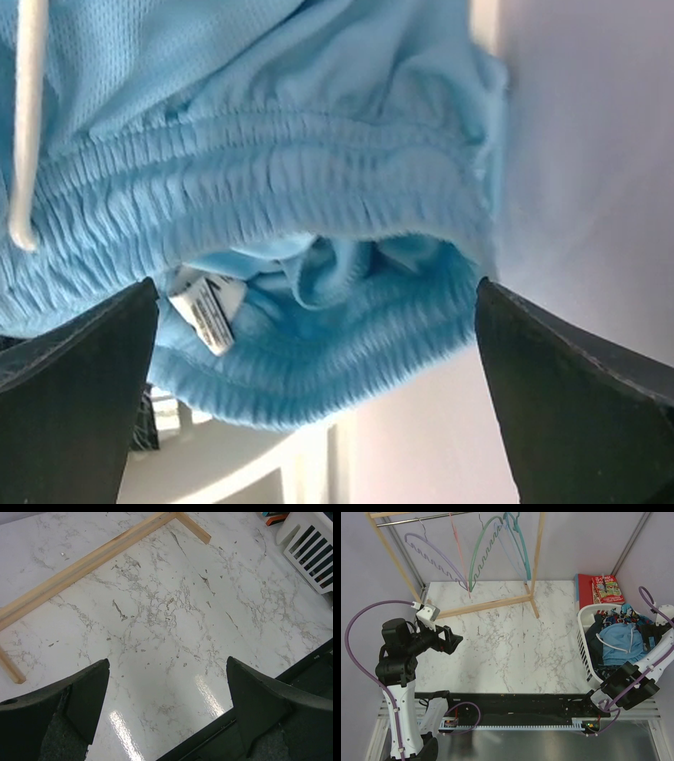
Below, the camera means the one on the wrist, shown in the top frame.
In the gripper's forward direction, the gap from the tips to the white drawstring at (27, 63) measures 28 mm.
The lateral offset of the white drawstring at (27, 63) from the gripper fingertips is 64 mm left.
